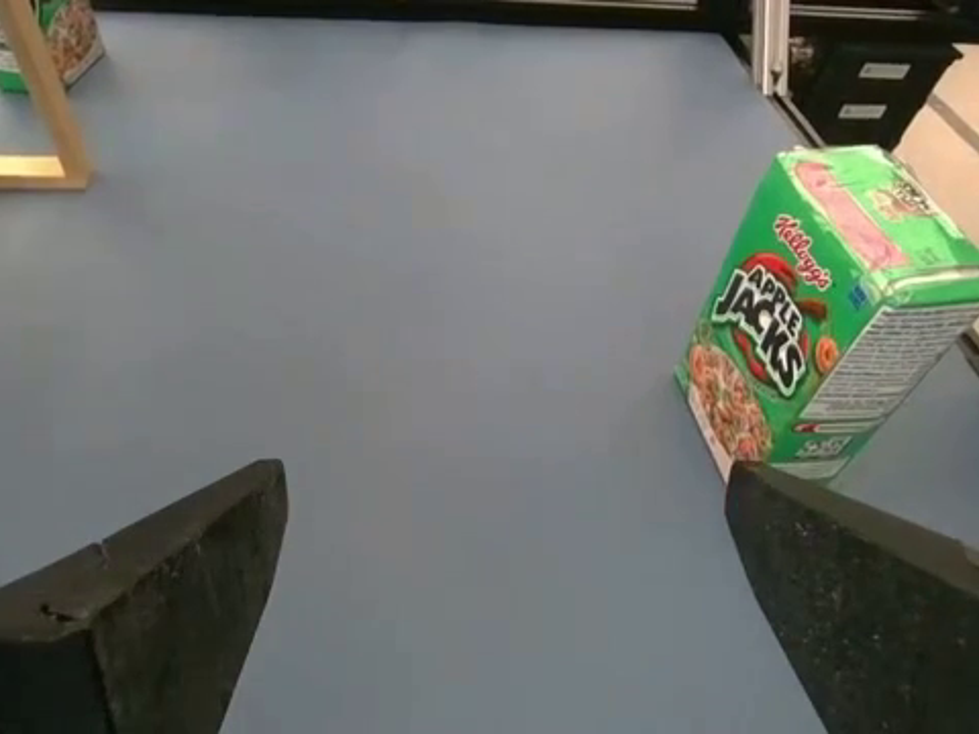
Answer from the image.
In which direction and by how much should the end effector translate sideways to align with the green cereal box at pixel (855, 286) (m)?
0.110 meters right, roughly.

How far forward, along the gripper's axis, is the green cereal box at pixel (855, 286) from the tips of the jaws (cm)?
9.6 centimeters more.

